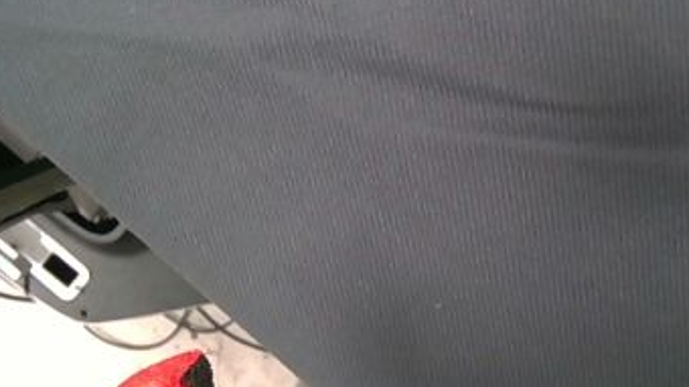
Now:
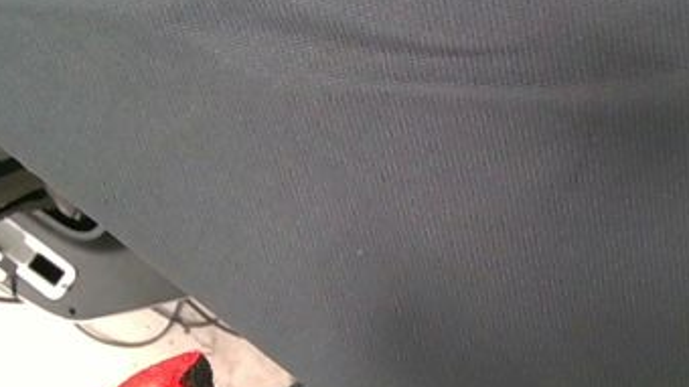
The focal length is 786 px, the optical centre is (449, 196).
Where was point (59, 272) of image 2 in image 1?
[73, 273]
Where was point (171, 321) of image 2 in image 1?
[179, 325]
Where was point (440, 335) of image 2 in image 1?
out of view
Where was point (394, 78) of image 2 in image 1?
[492, 130]
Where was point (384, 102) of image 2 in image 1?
[479, 154]
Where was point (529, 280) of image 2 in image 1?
[616, 345]
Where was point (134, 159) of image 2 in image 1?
[209, 196]
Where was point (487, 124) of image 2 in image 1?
[586, 183]
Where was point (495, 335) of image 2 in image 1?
out of view
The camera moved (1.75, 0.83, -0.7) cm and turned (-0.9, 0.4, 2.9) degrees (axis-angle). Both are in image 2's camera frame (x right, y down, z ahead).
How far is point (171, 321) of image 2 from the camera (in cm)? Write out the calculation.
Match in image 1: (179, 325)
Lens distortion: small
Corrected for the turn = (179, 325) rotated by (0.9, -0.4, -2.9) degrees = (180, 326)
Parallax in x = 180 - 171 = 9 px, too small to triangulate
Depth by eye ≈ 131.7 cm
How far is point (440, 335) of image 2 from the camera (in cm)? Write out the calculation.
Match in image 1: out of view, so can't triangulate
Depth by eye ≈ 18.0 cm
